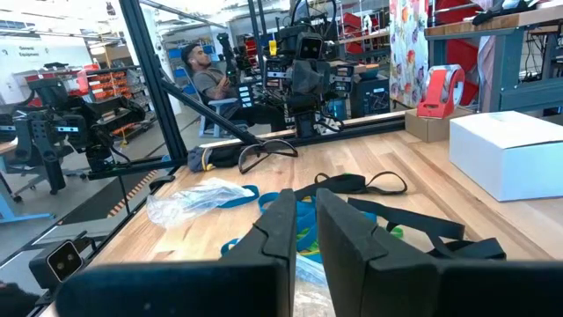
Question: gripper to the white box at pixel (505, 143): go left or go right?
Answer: right

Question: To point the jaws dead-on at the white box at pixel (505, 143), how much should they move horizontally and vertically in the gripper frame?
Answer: right by 27.7 cm / down by 5.6 cm

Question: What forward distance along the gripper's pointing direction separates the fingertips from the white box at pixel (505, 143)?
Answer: 25.1 cm

